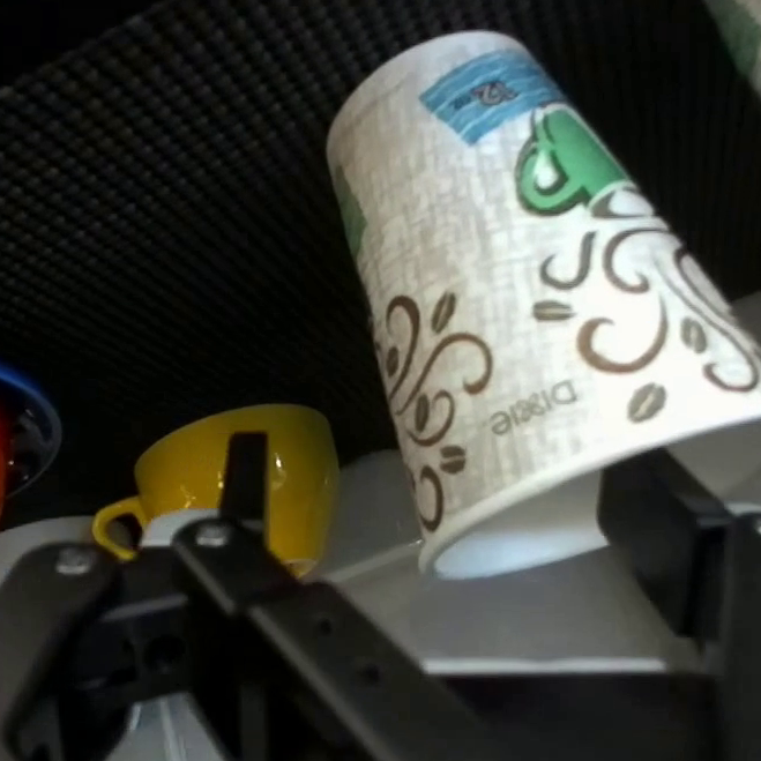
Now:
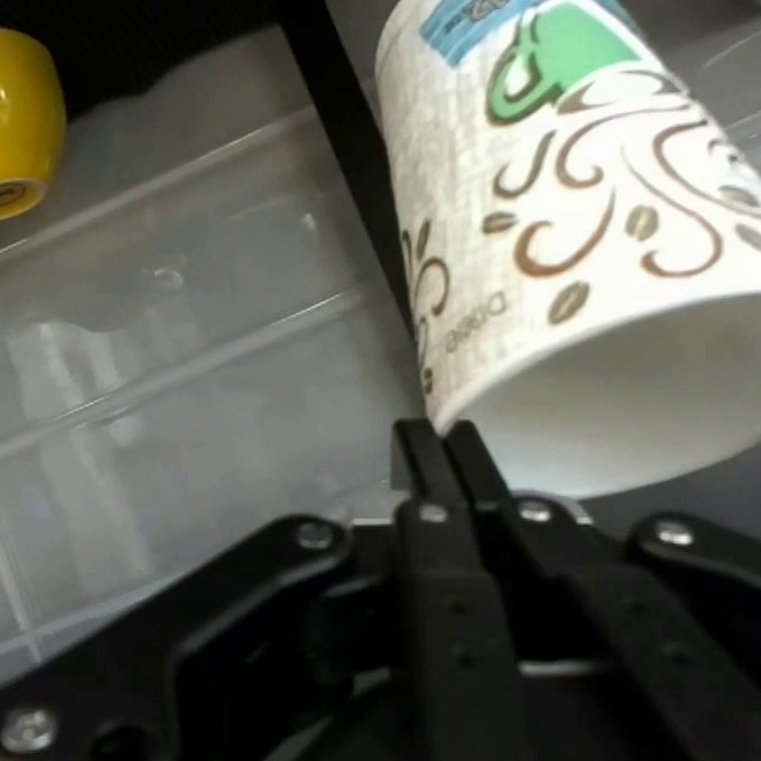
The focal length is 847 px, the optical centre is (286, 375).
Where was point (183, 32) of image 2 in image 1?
hidden
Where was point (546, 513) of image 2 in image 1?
on the gripper
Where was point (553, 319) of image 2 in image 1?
moved
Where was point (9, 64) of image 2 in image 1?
[289, 435]
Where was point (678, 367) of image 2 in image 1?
out of view
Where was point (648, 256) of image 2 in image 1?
moved
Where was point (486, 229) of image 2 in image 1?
moved
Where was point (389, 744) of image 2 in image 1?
on the gripper
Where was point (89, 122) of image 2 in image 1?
[352, 469]
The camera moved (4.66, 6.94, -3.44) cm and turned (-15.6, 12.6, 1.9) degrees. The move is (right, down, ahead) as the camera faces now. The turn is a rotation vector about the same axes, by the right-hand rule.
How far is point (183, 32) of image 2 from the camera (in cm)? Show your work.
In image 1: hidden, so can't triangulate
Estimated depth ≈ 43.8 cm
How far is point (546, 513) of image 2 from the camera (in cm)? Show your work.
In image 1: it moves with the camera, so can't triangulate
Estimated depth ≈ 12.7 cm
